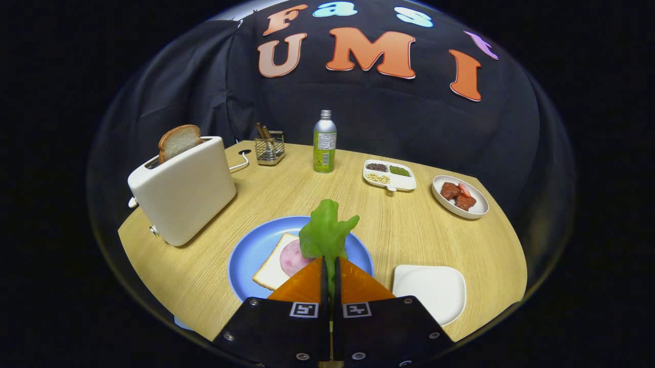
In this picture, how far from the camera is pixel column 239, row 205? Give it in centimetres.
33.2
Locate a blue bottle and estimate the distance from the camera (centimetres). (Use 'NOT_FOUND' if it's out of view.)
NOT_FOUND
When you look at this photo, can you tell me which of the two, pixel column 395, row 156 or pixel column 384, row 177, is positioned farther away from the camera that took it?
pixel column 395, row 156
Give me the direct distance from pixel column 356, row 295 to the pink ham round at column 292, row 258. Give it in centimetres. (Use 'NOT_FOUND' if it's out of view.)
15.1
Give a pixel on a blue plate, and its distance along the optical axis in centimetres. (Use 'NOT_FOUND' if it's out of view.)
column 246, row 255, 20.9cm
Do you see an empty white square tray anywhere? (yes/no)
yes
